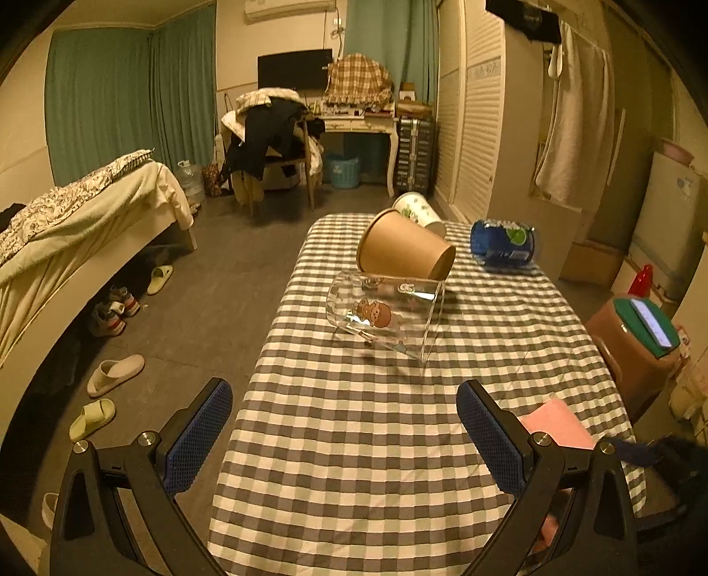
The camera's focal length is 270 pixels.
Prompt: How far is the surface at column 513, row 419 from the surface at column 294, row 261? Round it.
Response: 139 cm

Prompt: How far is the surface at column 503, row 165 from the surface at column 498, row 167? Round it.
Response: 3 cm

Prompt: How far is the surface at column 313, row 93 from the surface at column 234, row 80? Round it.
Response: 94 cm

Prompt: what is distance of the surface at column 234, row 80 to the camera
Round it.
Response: 199 cm

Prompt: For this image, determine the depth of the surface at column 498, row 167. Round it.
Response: 99 cm

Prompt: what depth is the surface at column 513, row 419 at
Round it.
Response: 8 cm

